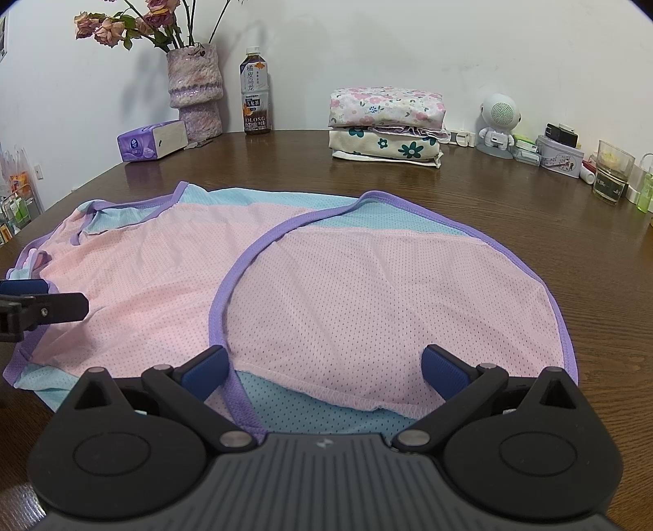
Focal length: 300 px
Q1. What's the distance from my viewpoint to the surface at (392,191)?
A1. 33.7 centimetres

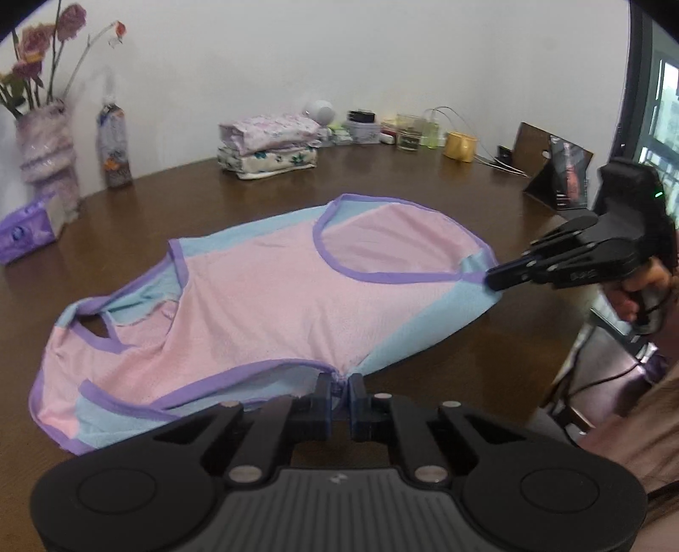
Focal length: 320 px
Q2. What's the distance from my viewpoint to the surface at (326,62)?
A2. 68.7 centimetres

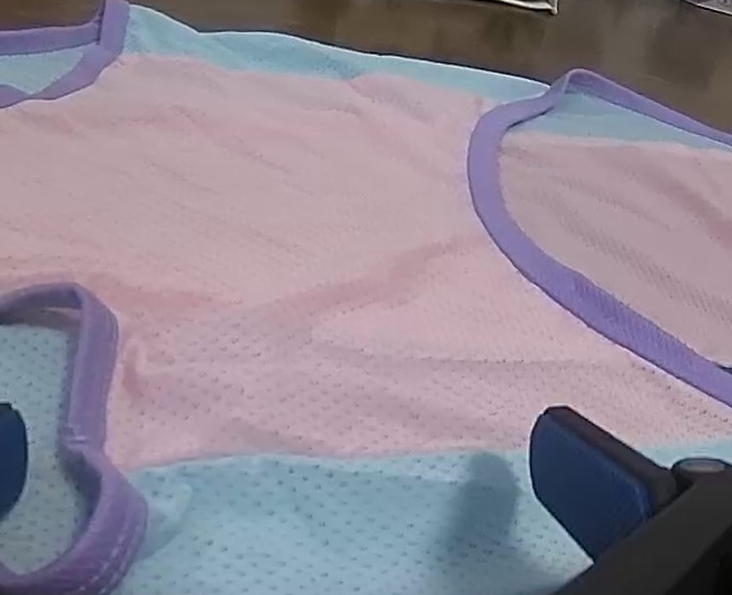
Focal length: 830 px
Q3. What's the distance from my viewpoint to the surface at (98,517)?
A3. 14.2 centimetres

